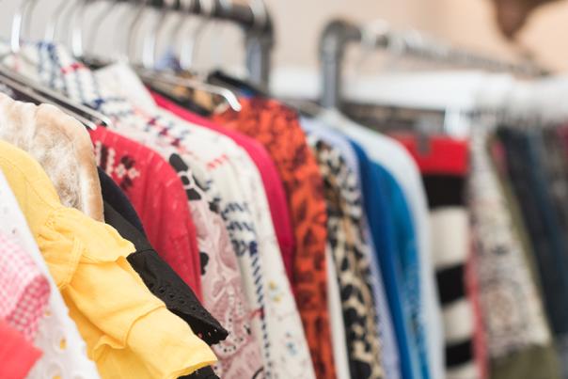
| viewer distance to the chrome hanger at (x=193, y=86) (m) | 2.28 |
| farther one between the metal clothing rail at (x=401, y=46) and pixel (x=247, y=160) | metal clothing rail at (x=401, y=46) |
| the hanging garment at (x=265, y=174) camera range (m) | 2.05 |
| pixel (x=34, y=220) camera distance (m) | 1.61 |
